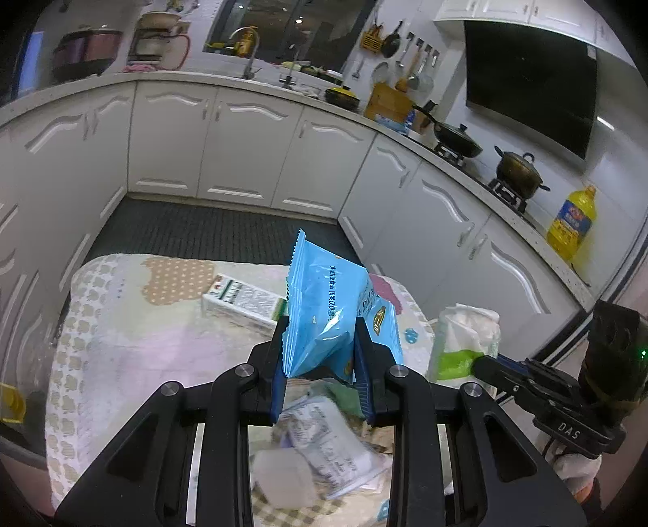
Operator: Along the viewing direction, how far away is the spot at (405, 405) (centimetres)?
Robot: about 6.4 centimetres
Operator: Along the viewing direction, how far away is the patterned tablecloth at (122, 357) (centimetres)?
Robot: about 20.1 centimetres
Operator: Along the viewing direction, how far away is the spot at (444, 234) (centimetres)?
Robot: about 89.6 centimetres
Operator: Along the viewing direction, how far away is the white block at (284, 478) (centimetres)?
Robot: about 14.8 centimetres
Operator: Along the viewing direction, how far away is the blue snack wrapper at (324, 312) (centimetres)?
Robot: about 10.8 centimetres
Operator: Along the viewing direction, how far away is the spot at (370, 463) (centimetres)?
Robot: about 17.7 centimetres
